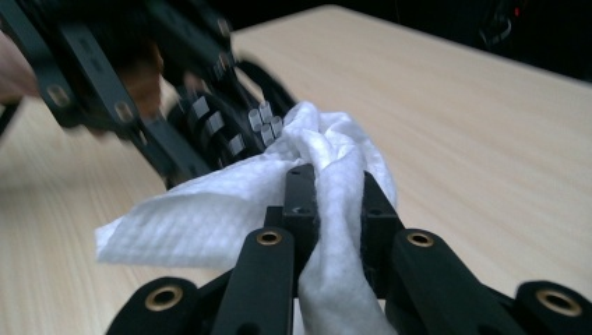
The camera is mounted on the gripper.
> Ranking the light wooden table near [474, 140] and the black toy car near [215, 119] by distance from the camera, which comes out farther?
The light wooden table.
> I'd like the distance from the camera to the bunched white wipe near [210, 215].
Around 3.9 inches.
> Give me the range from the camera to pixel [384, 52].
Around 18.1 inches.
